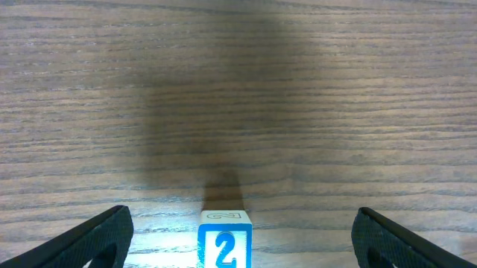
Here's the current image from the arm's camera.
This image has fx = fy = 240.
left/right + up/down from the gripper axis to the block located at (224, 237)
0.7 cm to the left, 3.4 cm down
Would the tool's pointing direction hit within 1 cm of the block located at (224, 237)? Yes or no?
No
